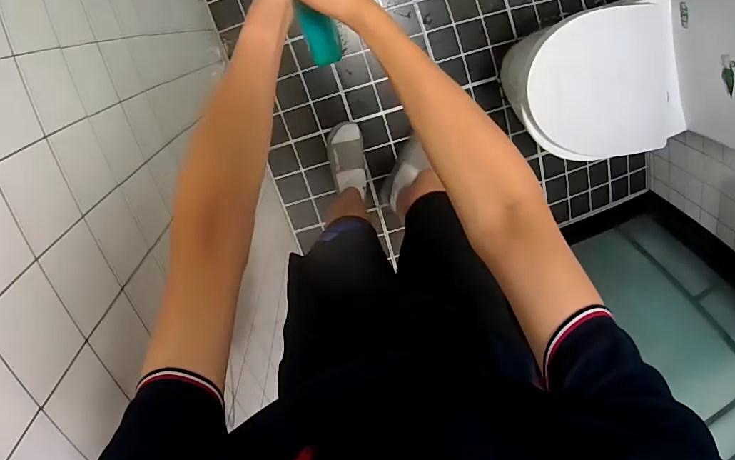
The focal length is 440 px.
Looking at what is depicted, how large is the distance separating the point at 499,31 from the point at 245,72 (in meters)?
1.10

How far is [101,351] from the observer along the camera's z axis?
385mm

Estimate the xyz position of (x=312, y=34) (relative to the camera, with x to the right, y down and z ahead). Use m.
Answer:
(-0.066, -0.257, 0.538)

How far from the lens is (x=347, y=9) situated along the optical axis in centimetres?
41.1

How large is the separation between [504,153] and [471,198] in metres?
0.05

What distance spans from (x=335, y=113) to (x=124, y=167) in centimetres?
86.2

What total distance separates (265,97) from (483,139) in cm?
20.8

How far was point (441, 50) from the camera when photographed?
123.8 cm

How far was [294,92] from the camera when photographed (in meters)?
1.27

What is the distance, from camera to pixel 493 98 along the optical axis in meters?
1.34

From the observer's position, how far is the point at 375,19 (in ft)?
1.32

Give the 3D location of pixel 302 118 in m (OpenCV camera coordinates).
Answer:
(-0.194, -0.340, 1.308)

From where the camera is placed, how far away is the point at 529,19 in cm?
121.2

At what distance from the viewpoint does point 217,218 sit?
354mm

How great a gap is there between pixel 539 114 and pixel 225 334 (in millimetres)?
845

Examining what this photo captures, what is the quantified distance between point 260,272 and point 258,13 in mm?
674

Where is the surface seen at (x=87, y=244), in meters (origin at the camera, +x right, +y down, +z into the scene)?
(-0.303, 0.023, 0.413)

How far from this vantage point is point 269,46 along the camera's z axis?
0.40m
